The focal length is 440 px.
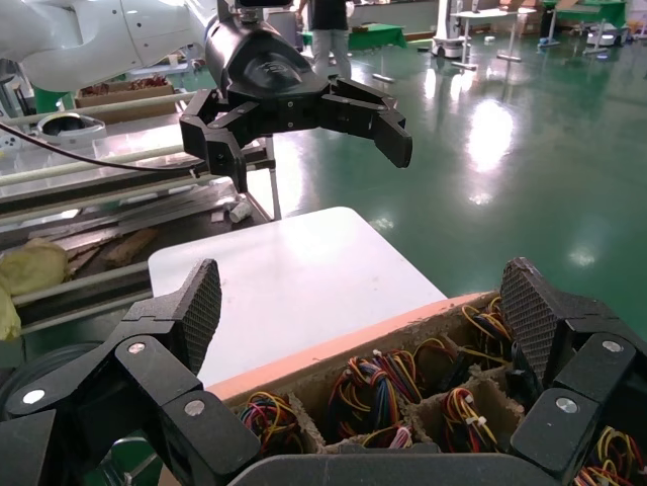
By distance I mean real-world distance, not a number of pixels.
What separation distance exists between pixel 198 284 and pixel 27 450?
6.2 centimetres

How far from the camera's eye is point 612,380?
0.086 metres

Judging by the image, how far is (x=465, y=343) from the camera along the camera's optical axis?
0.507 m

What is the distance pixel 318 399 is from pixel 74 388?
0.397 meters

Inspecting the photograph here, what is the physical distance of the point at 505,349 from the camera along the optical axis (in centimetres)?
48.1

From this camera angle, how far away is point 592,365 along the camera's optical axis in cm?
9.0

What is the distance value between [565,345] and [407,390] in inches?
14.46

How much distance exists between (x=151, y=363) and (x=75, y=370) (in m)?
0.016

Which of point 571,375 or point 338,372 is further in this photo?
point 338,372

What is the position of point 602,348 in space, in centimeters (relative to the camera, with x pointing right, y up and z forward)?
(6.1, -2.3, 9.5)

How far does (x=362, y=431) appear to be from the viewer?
0.446 m

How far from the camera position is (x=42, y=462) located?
0.234ft

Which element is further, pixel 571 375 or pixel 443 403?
pixel 443 403

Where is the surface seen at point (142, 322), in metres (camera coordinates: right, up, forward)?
(-0.046, -0.020, 0.111)

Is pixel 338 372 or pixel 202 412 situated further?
pixel 338 372

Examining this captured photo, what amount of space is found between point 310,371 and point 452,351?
0.163m

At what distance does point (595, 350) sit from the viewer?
9.5 cm

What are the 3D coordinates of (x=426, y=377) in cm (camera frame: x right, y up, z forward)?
(11.5, -15.0, 49.0)

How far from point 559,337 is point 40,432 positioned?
0.375 ft

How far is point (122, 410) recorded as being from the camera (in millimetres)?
98

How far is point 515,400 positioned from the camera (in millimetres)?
435
